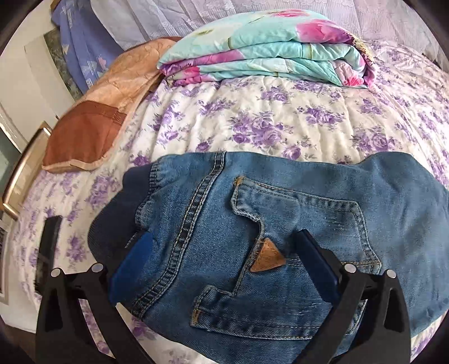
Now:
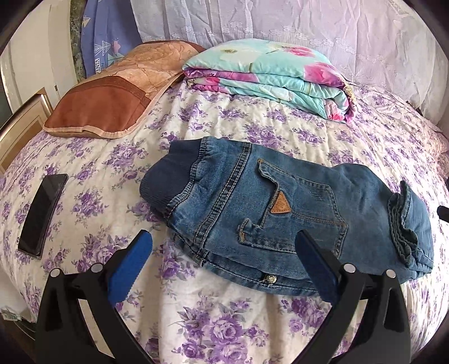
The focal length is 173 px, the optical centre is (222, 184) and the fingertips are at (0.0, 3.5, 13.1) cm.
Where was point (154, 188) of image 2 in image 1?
[102, 243]
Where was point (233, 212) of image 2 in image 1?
[192, 275]
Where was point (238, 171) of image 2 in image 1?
[193, 214]
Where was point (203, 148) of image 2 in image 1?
[154, 177]
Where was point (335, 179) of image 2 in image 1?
[366, 188]
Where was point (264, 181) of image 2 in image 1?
[240, 220]
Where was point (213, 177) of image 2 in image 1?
[159, 228]
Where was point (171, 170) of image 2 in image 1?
[120, 215]
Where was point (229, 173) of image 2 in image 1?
[179, 219]
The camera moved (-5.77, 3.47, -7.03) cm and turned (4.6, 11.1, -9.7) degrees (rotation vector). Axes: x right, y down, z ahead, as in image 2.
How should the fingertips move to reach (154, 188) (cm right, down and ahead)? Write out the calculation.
Match in image 1: (102, 243)
Lens distortion: too large to triangulate
Estimated depth ≈ 15.0 cm
Right of the camera ≈ -6.3 cm
Down from the camera ≈ 0.4 cm
From the fingertips = (right, down, depth) - fingertips = (-6.3, 0.4, 15.0) - (0.0, 3.5, 13.1) = (-6.3, -3.1, 1.9) cm
Is that point where the fingertips would close? no
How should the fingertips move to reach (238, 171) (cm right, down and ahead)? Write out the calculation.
Match in image 1: (193, 214)
Lens distortion: small
Without the rotation = (193, 214) rotated by (-4.6, -11.1, 9.7) degrees = (150, 222)
Disparity in x = 150 - 238 = -88 px
Pixels from centre = 150 - 222 = -72 px
Depth = (focal length · move right - pixels from centre · move ahead) / disparity = (173 · (-5.77) - (-72) · (-7.03)) / (-88) = (-998.21 - 506.16) / (-88) = -1504.37 / (-88) = 17.1 cm
Right of the camera = (x - centre x) · depth / focal length = (238 - 222) · 17.1 / 173 = 1.6 cm
Down from the camera = (y - centre y) · depth / focal length = (171 - 184) · 17.1 / 173 = -1.3 cm
From the fingertips = (right, down, depth) - fingertips = (1.6, -1.3, 17.1) - (0.0, 3.5, 13.1) = (1.6, -4.8, 4.0) cm
Is that point where the fingertips would close? no
